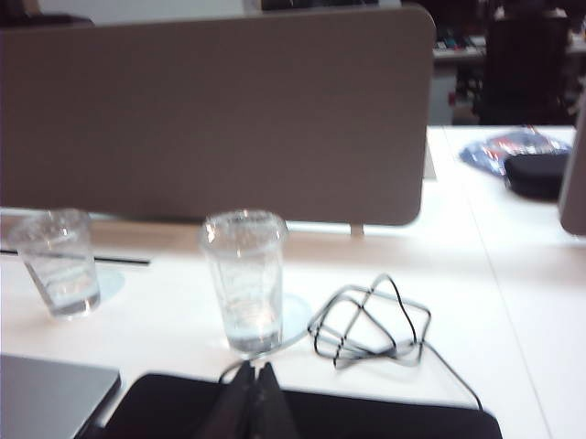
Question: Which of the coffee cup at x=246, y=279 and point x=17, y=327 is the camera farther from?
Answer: point x=17, y=327

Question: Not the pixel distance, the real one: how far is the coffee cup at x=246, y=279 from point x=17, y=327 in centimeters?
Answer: 35.0 centimetres

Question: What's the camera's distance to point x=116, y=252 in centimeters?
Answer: 71.5 centimetres

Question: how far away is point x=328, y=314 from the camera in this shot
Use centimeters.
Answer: 53.9 centimetres

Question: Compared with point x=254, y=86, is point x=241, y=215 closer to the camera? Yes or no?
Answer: yes

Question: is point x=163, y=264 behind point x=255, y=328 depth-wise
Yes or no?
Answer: yes

